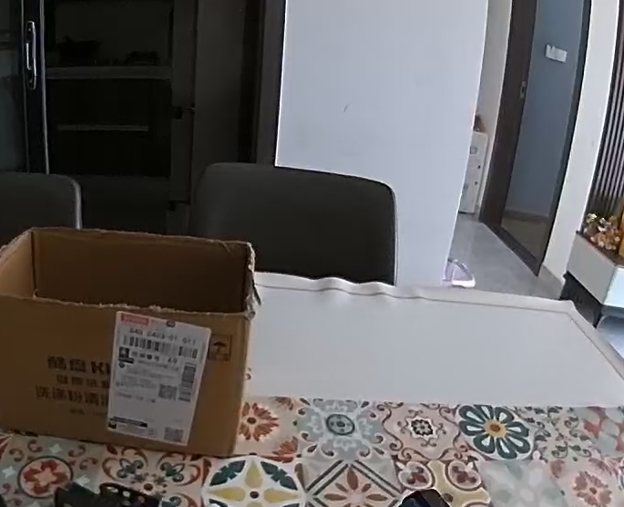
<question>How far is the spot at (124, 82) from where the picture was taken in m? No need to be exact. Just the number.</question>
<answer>1.9</answer>
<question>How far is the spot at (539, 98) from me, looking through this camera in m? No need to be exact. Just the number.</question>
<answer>3.7</answer>
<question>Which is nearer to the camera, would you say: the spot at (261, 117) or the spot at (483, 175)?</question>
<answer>spot at (261, 117)</answer>
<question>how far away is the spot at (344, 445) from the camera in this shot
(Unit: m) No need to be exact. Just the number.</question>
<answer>0.5</answer>
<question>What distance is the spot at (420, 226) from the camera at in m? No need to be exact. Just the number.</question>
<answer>1.8</answer>
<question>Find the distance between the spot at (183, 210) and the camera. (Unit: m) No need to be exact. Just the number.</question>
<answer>1.9</answer>
